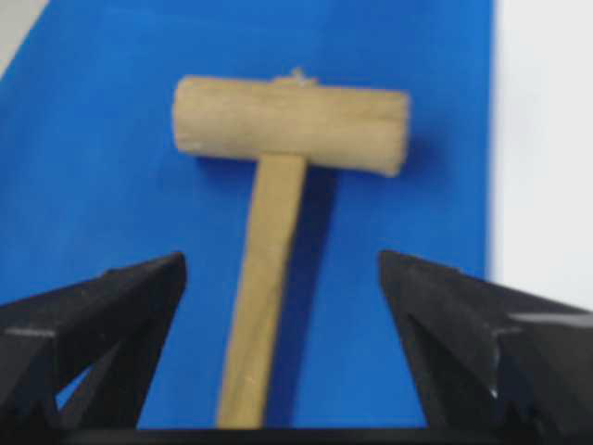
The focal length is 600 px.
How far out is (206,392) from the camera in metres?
0.248

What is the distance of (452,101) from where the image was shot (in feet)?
1.001

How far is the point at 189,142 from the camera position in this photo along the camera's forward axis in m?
0.285

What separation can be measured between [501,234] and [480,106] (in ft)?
0.240

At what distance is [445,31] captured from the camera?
0.329m

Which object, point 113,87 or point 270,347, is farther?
point 113,87

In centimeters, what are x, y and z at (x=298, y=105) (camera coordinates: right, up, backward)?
(0.3, 5.7, -27.1)

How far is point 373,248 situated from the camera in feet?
0.889

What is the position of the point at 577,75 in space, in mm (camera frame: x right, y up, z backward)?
(145, 79, -307)

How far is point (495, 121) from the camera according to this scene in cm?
29.7

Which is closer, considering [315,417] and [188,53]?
[315,417]

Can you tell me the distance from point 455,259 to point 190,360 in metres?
0.122

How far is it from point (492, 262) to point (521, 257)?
13 mm

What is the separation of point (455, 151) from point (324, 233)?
76 mm

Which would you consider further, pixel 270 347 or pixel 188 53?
pixel 188 53

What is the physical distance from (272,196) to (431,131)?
0.088 m

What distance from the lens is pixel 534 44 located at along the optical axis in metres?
0.320

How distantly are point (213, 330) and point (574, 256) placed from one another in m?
0.159

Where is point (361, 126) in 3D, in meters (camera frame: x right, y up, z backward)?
(0.031, 0.046, -0.266)

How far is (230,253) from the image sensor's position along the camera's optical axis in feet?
0.906

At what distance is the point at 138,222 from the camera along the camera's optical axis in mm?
289
